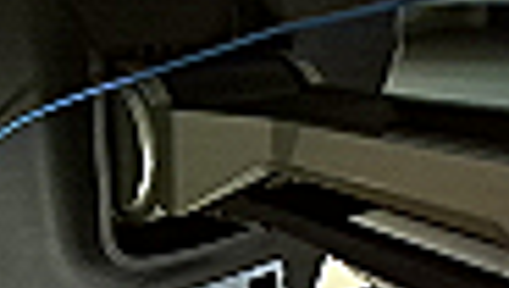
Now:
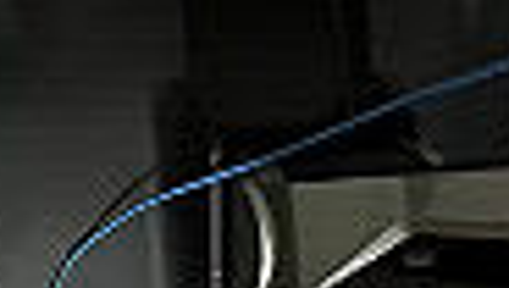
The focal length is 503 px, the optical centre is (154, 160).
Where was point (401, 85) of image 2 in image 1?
[279, 2]
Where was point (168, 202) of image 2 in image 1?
[52, 113]
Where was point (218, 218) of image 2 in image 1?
[99, 127]
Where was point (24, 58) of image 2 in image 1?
out of view
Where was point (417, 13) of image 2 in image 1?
out of view
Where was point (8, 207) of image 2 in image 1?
out of view
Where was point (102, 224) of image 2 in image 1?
out of view
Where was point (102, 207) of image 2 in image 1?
out of view
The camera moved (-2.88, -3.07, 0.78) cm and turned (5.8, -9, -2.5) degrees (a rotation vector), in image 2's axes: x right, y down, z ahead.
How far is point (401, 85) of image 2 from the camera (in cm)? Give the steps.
Same point in image 1: (279, 2)
Lens distortion: small
With the camera's turn undone = (279, 2) rotated by (-5.8, 9, 2.5) degrees = (368, 57)
Parallax in x = 368 - 401 = -33 px
Pixels from centre = 368 - 154 = 214 px
Depth = (focal length * move right - pixels from centre * move ahead) / parallax = (503 * (-2.88) - 214 * 0.78) / (-33) = (-1448.64 - 166.92) / (-33) = -1615.56 / (-33) = 49.0 cm
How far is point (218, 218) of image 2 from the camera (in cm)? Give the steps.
Same point in image 1: (99, 127)
Lens distortion: small
With the camera's turn undone = (99, 127) rotated by (-5.8, 9, 2.5) degrees = (179, 177)
Parallax in y = 177 - 218 = -41 px
Pixels from centre = 177 - 160 = 17 px
Depth = (focal length * move down - pixels from centre * move ahead) / parallax = (503 * (-3.07) - 17 * 0.78) / (-41) = (-1544.21 - 13.26) / (-41) = -1557.47 / (-41) = 38.0 cm
